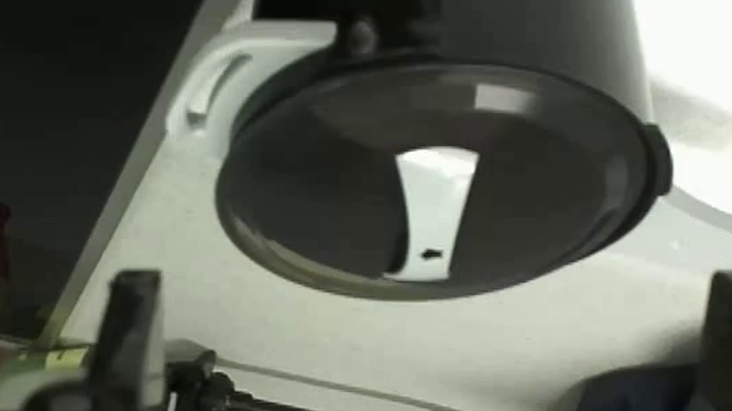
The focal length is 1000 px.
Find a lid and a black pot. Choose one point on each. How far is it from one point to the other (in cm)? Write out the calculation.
Lid: at (428, 178), depth ≈ 24.5 cm
Black pot: at (415, 109), depth ≈ 22.7 cm
Offset across the image ≈ 1.7 cm
Depth offset = 24.5 - 22.7 = 1.8 cm
Distance = sqrt(offset across the image^2 + depth offset^2) = sqrt(1.7^2 + 1.8^2) = 2.5 cm
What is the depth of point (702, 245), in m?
0.290
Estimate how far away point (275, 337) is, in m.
0.589
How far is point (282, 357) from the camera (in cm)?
61.3
